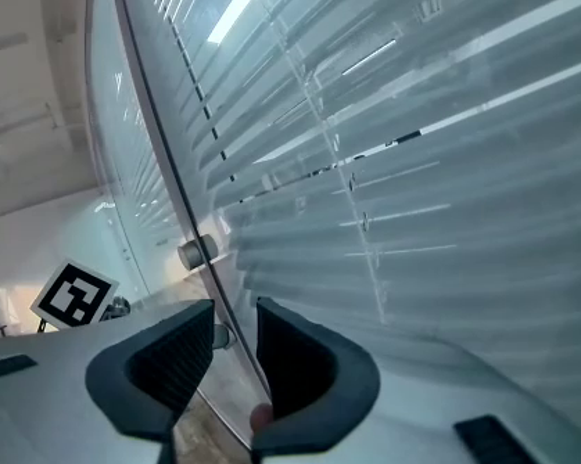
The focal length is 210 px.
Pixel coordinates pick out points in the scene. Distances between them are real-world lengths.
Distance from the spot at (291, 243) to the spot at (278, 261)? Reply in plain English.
The straight-line distance between the spot at (278, 261) and the spot at (291, 243) is 2.7 centimeters.
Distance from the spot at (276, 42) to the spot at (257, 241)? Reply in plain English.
The straight-line distance between the spot at (257, 241) and the spot at (276, 42) is 16.1 centimeters.
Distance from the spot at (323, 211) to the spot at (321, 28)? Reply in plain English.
The straight-line distance between the spot at (321, 28) and the spot at (323, 211) is 10.9 centimeters.
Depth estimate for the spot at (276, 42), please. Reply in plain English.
From where the picture was taken, the spot at (276, 42) is about 10.1 centimeters away.
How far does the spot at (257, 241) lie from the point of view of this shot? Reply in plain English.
Measured from the camera, the spot at (257, 241) is 19.3 centimeters away.
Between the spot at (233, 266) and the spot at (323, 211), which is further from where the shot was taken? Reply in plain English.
Checking the spot at (323, 211) against the spot at (233, 266), the farther from the camera turns out to be the spot at (233, 266).
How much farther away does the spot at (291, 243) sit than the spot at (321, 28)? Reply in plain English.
The range offset of the spot at (291, 243) beyond the spot at (321, 28) is 8.2 centimeters.
